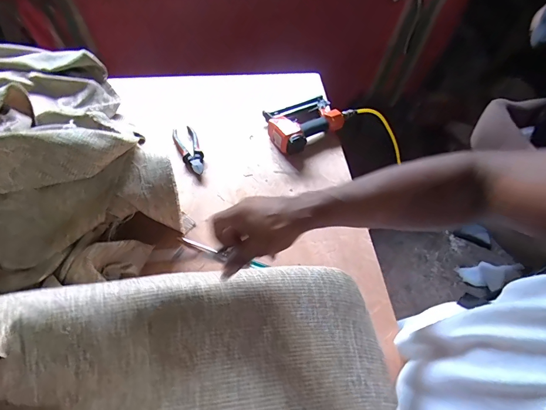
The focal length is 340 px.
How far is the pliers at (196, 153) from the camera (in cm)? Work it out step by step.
Edges: (177, 129), (194, 174)
True span across the view ≈ 11.9 cm
Span in pixels = √((194 - 177)² + (174 - 129)²) = 48 px
Depth = focal length · true span / span in pixels = 340 · 11.9 / 48 = 84.3 cm
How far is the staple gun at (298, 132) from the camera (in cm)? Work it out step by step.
Edges: (268, 135), (344, 116)
True span across the view ≈ 20.9 cm
Span in pixels = √((344 - 268)² + (135 - 116)²) = 78 px
Depth = focal length · true span / span in pixels = 340 · 20.9 / 78 = 91.1 cm
